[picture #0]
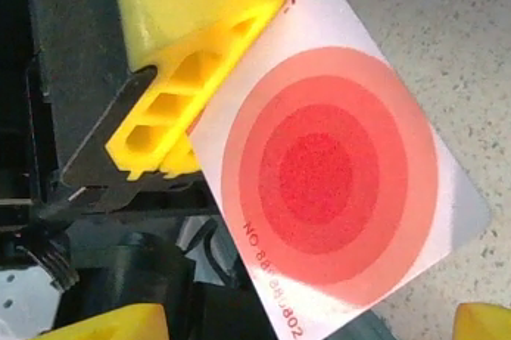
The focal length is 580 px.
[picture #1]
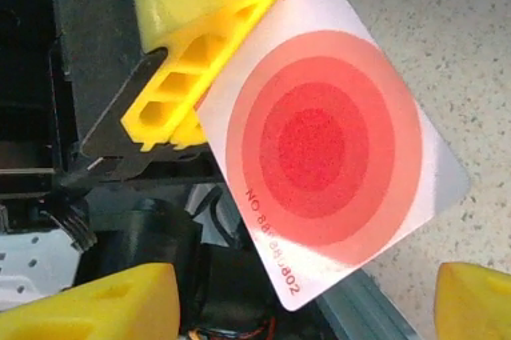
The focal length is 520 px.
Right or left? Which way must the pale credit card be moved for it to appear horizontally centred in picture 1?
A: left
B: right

A

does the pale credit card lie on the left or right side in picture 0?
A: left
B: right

B

